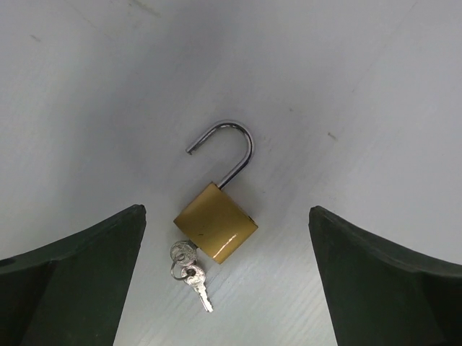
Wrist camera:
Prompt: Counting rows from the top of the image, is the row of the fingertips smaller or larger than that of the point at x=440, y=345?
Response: Smaller.

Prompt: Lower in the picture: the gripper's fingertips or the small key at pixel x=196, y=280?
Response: The small key at pixel x=196, y=280.

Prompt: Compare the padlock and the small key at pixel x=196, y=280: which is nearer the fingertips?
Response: The padlock.

